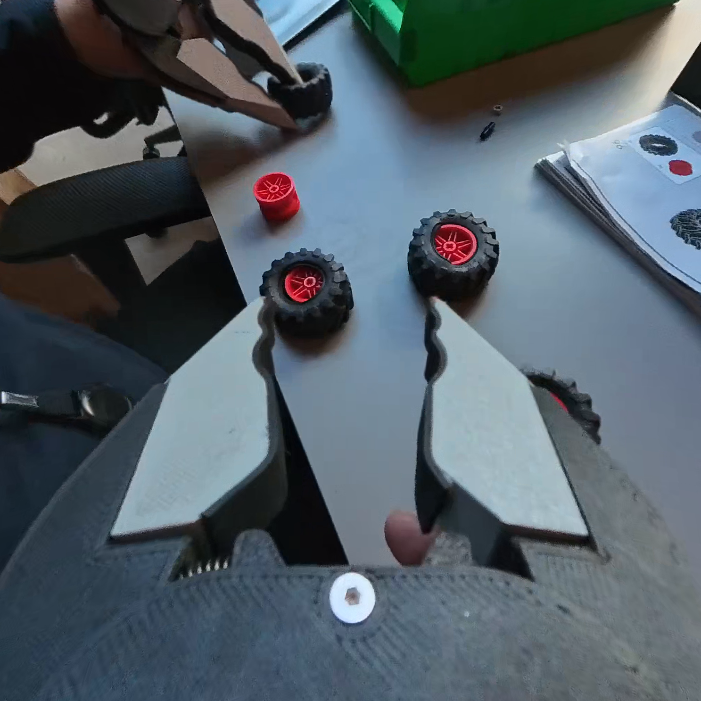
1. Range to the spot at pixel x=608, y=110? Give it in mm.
Estimated at 297 millimetres.
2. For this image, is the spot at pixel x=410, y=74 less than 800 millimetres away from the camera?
Yes.
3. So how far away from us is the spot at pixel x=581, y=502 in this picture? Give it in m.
0.067 metres.
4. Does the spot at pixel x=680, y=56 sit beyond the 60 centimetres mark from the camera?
No.
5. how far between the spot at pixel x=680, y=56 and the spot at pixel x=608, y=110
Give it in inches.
Around 3.7 inches.
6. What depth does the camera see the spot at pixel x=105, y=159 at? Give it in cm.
147.9 centimetres from the camera.
